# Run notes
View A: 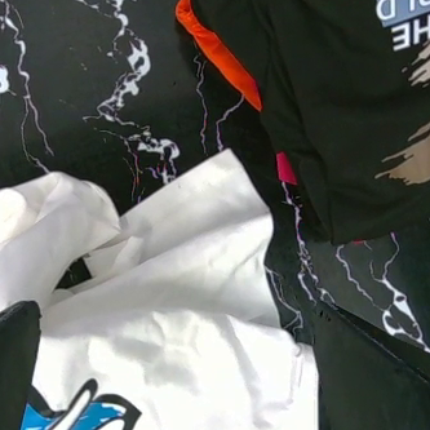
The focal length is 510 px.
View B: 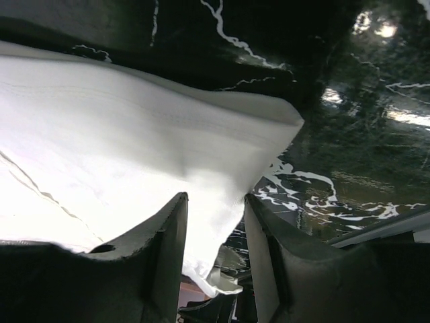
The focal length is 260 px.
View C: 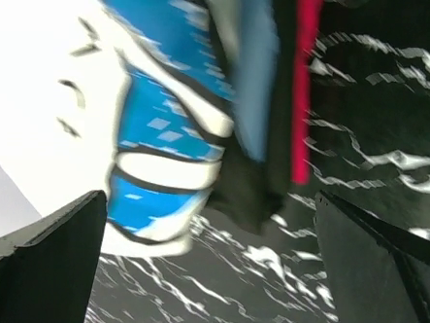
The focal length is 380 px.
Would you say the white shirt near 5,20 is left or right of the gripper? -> Left!
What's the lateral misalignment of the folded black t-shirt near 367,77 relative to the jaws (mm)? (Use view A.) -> 110 mm right, more or less.
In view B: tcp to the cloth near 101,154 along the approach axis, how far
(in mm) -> The cloth near 101,154: 22 mm.
